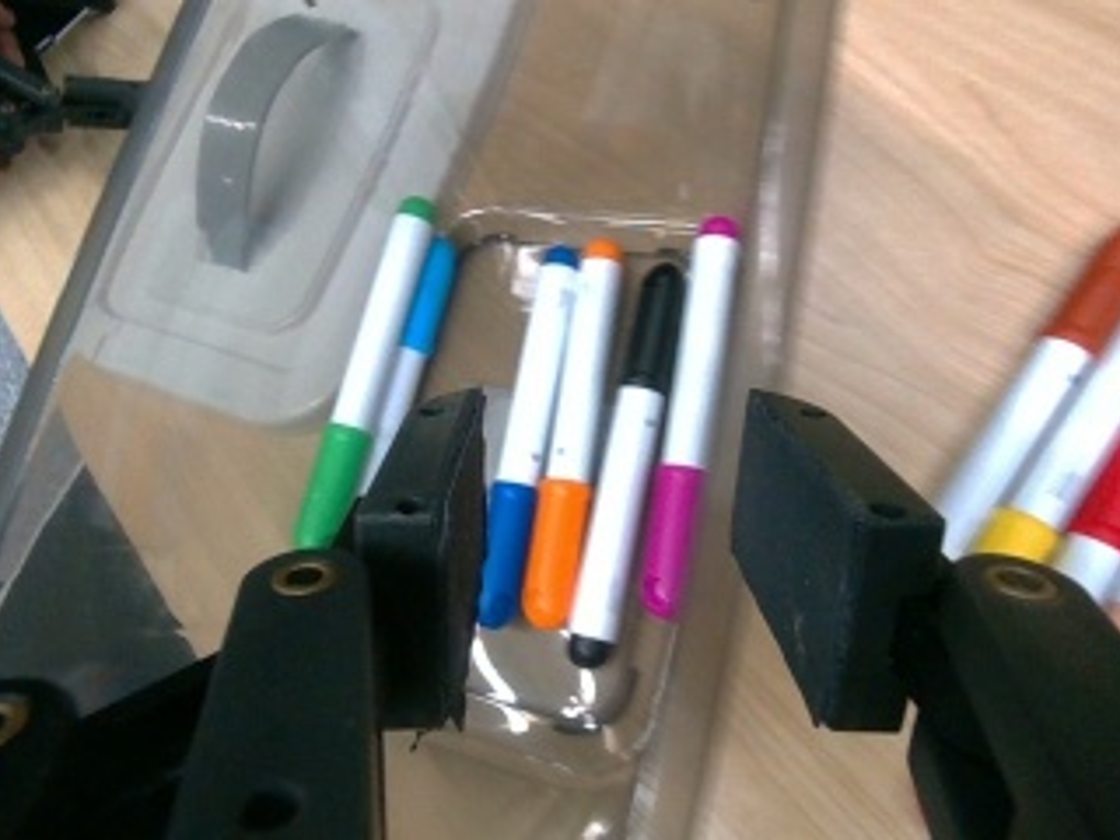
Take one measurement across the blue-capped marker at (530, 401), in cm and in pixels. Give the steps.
Physical span ~ 13.6 cm
Opposite edges: (490, 628), (559, 245)
Apparent span = sqrt((559 - 490)**2 + (628 - 245)**2) = 389 px
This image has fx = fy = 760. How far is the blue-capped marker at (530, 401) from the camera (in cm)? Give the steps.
Distance = focal length * physical span / apparent span = 760 * 13.6 / 389 = 26.6 cm
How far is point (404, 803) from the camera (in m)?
0.25
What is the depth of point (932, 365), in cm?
24.7
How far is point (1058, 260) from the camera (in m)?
0.24
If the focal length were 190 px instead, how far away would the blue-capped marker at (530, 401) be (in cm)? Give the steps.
Distance = focal length * physical span / apparent span = 190 * 13.6 / 389 = 6.6 cm
